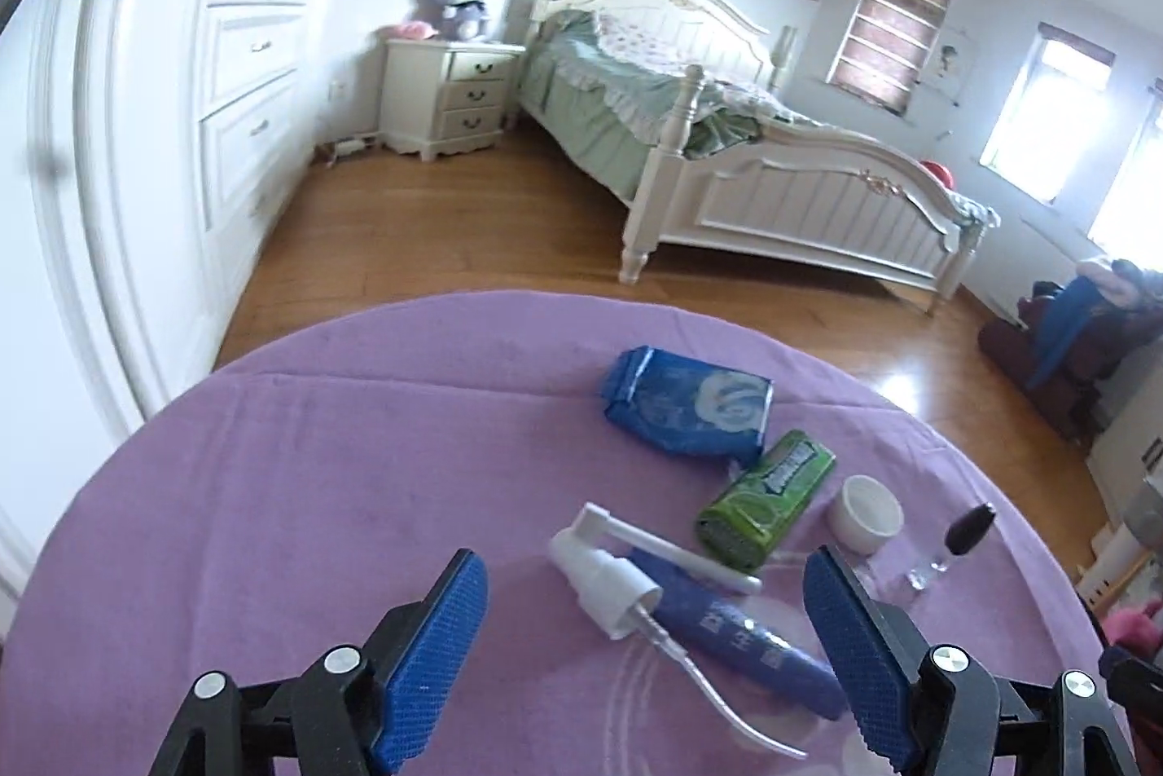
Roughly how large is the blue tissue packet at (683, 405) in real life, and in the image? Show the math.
Physical size ≈ 7.8 cm
Edge pixels: (603, 384), (764, 427)
Apparent size = √((764 − 603)² + (427 − 384)²) = 167 px
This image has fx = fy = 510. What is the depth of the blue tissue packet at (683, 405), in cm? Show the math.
Depth = focal length × physical size / apparent size = 510 × 7.8 / 167 = 23.8 cm
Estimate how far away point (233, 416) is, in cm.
16.1
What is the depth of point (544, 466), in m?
0.206
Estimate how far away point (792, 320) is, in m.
1.723
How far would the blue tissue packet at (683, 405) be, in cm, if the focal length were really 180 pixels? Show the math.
Depth = focal length × physical size / apparent size = 180 × 7.8 / 167 = 8.4 cm
